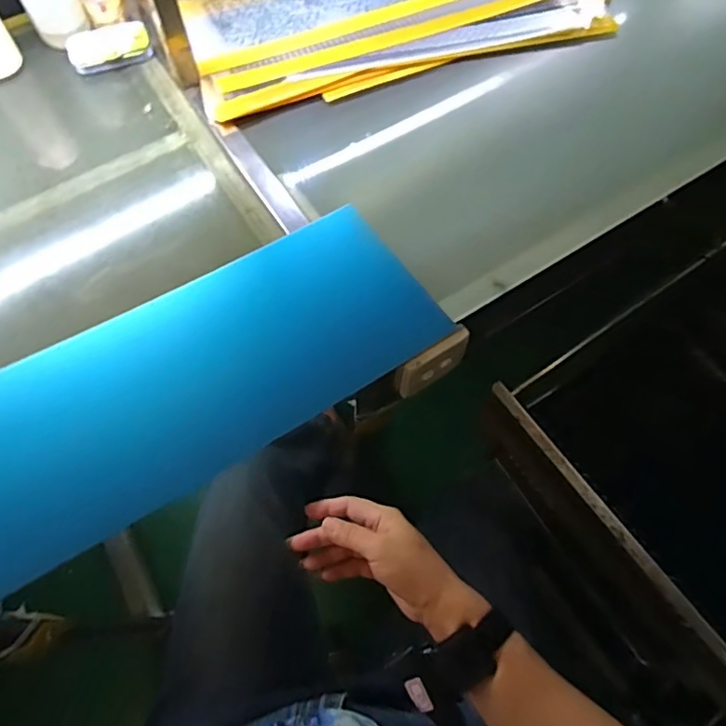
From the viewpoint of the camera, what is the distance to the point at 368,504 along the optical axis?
52.2 centimetres

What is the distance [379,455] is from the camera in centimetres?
99.4

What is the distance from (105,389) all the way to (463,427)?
56.9cm

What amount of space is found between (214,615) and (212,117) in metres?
0.61

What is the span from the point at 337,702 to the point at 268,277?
41.4 centimetres

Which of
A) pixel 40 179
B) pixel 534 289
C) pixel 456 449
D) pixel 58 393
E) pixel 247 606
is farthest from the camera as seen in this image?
pixel 456 449

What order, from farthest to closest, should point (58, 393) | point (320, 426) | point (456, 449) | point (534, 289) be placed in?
point (320, 426) > point (456, 449) > point (534, 289) > point (58, 393)

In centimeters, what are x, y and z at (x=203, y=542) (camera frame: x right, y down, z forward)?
(-18.6, 20.6, 65.8)

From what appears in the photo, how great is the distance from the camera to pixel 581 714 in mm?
410

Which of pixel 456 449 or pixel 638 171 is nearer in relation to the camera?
pixel 638 171

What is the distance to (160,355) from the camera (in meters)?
0.58

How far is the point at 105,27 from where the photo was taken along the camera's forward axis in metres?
0.75

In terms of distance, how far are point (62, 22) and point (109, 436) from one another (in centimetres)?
62.9

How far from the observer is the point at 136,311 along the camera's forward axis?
1.917 feet

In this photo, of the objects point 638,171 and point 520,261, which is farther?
point 638,171

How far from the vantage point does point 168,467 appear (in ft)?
1.79

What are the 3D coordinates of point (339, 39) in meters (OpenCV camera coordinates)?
(-0.035, -0.475, 0.773)

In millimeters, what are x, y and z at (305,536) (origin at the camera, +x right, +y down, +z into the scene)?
(-52, 156, 518)

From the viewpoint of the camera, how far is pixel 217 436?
570 mm

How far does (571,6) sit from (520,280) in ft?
1.67

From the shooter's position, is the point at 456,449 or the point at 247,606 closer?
the point at 247,606

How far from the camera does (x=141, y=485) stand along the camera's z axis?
52.8 cm

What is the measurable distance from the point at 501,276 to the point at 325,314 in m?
0.20
